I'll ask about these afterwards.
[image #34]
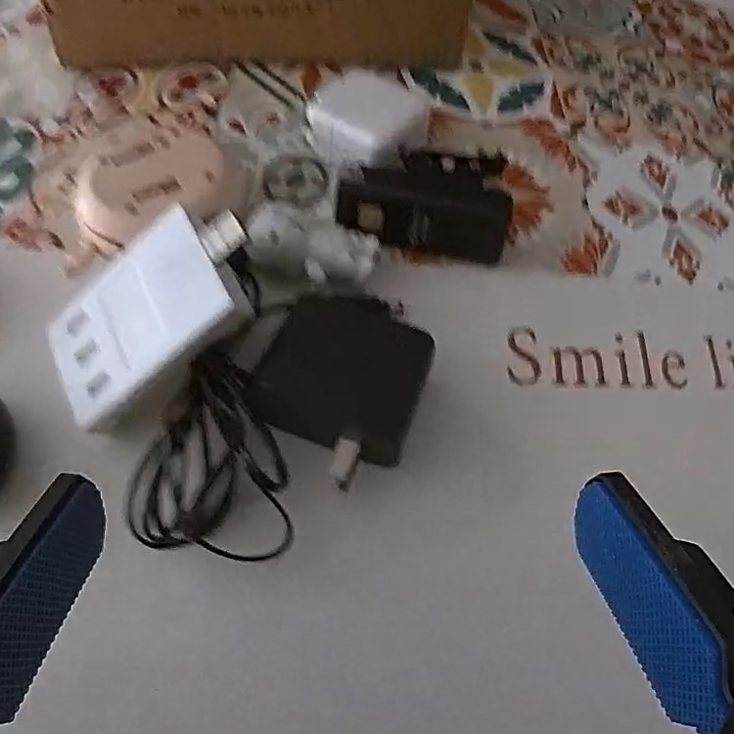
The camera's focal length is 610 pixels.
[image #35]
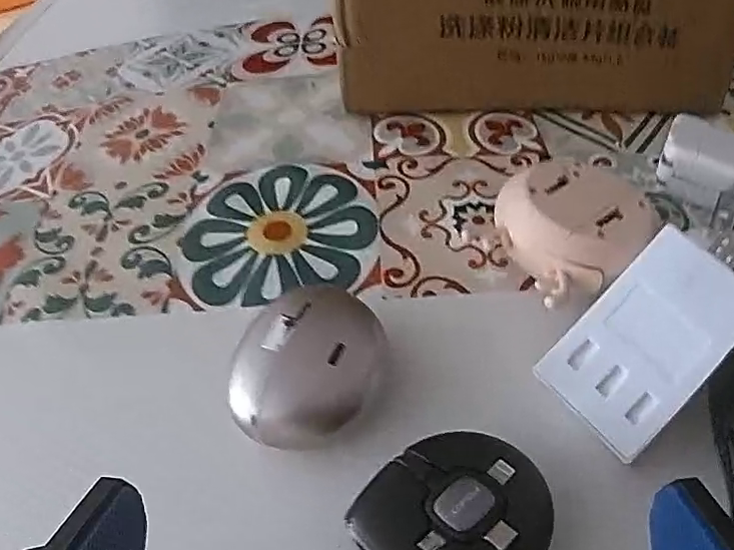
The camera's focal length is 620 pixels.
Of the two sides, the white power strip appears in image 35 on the right.
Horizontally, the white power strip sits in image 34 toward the left.
